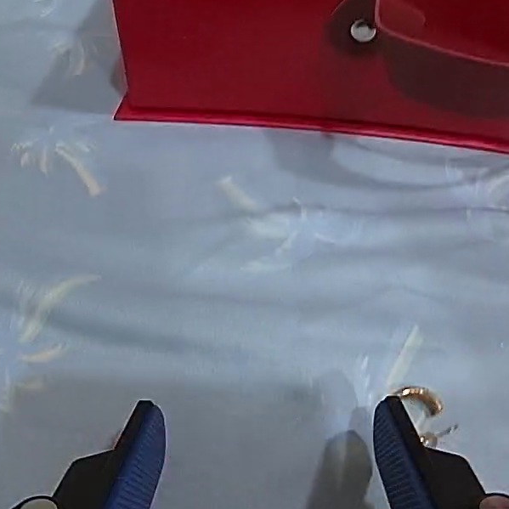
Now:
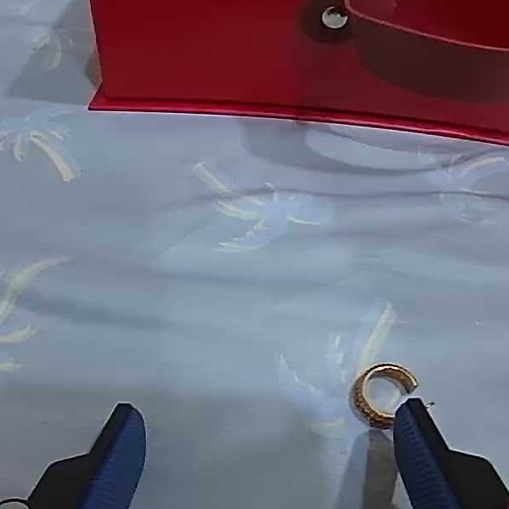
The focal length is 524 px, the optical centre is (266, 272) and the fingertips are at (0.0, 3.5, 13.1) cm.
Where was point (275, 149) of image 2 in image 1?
[302, 162]
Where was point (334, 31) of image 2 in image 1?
[362, 44]
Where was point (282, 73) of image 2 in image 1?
[309, 84]
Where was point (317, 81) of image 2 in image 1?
[344, 93]
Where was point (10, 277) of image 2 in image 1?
[40, 295]
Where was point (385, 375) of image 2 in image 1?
[411, 398]
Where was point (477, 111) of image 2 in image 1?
[503, 125]
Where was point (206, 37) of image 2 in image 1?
[233, 49]
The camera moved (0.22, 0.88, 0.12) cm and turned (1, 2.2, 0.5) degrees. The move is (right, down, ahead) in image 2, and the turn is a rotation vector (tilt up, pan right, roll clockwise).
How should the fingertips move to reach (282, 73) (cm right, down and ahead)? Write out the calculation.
Same point in image 1: (309, 84)
Lens distortion: too large to triangulate
Estimated depth ~ 20.1 cm
Right of the camera ~ 0.7 cm
Down from the camera ~ -8.0 cm
Offset = (right, down, depth) - fingertips = (0.7, -8.0, 20.1) - (0.0, 3.5, 13.1) = (0.7, -11.5, 7.0) cm
Between the fingers? no
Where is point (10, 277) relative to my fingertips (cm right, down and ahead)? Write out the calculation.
Same point in image 1: (40, 295)
Lens distortion: large, but it has little effect on this depth
With the camera's turn undone = (40, 295) rotated by (-1, -2.2, -0.5) degrees = (16, 307)
Disparity in y = 307 - 277 = 30 px
Pixels from centre = 307 - 272 = 35 px
Depth = (focal length * move down - pixels from centre * move ahead) / disparity = (524 * 0.88 - 35 * 0.12) / 30 = (461.12 - 4.2) / 30 = 456.92 / 30 = 15.2 cm
Right of the camera ~ -8.1 cm
Down from the camera ~ 0.2 cm
Offset = (right, down, depth) - fingertips = (-8.1, 0.2, 15.2) - (0.0, 3.5, 13.1) = (-8.1, -3.3, 2.1) cm
Between the fingers? no
